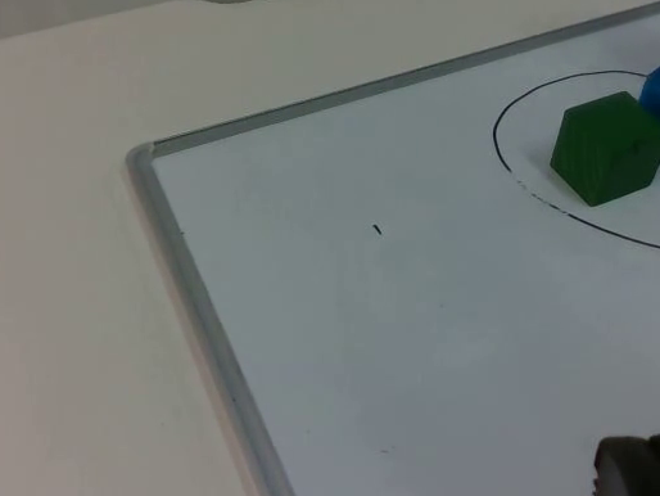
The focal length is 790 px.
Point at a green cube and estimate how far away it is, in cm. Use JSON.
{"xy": [611, 144], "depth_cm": 50.1}
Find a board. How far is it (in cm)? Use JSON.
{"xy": [432, 330], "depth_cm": 46.8}
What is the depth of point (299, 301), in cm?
48.5
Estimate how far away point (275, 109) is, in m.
0.614
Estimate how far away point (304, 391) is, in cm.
44.1
